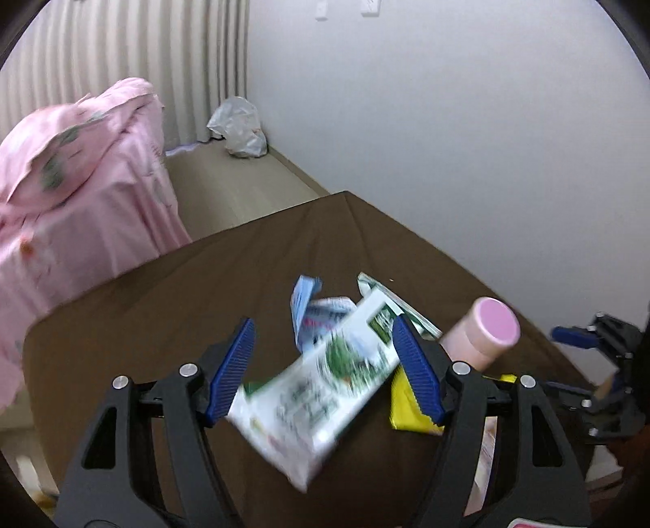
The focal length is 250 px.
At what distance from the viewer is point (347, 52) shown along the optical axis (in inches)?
28.32

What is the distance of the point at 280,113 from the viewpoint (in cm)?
133.0

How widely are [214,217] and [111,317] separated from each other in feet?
3.305

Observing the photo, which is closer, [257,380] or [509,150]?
[257,380]

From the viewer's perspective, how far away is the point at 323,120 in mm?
1030

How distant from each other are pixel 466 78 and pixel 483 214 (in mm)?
386

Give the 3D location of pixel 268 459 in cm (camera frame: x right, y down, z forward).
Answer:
(-3.7, 13.8, 12.8)

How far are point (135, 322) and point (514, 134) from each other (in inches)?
30.57

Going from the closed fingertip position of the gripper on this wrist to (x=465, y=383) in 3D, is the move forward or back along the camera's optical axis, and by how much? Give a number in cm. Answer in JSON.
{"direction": "back", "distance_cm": 6.8}

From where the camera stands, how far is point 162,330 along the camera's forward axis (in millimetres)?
185

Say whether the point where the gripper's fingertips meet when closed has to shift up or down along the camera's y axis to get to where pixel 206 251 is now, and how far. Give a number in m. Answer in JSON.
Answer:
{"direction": "up", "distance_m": 0.043}

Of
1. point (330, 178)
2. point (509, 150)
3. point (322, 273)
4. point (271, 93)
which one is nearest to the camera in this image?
point (322, 273)

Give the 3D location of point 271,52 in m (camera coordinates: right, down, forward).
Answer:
(-0.317, -1.286, 1.134)

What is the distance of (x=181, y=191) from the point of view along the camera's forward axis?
1.235 meters

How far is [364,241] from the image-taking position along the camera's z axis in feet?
1.063

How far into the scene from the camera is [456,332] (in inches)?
7.63

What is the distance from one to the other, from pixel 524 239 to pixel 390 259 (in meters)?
0.494

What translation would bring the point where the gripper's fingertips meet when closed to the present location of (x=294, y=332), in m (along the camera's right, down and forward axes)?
(-0.023, 0.028, 0.075)

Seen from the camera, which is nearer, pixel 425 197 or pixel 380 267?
pixel 380 267

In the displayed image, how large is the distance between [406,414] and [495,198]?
630 millimetres

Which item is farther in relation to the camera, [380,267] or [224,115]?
[224,115]

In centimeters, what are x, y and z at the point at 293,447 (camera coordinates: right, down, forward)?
(-1.8, 11.5, 12.0)

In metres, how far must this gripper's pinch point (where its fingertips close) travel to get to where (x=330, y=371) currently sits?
0.046

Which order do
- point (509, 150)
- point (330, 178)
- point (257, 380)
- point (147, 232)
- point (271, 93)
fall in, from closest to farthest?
point (257, 380) → point (147, 232) → point (509, 150) → point (330, 178) → point (271, 93)

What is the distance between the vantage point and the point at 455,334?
193mm

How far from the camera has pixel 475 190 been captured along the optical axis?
1.923 ft

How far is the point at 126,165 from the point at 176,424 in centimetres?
36.4
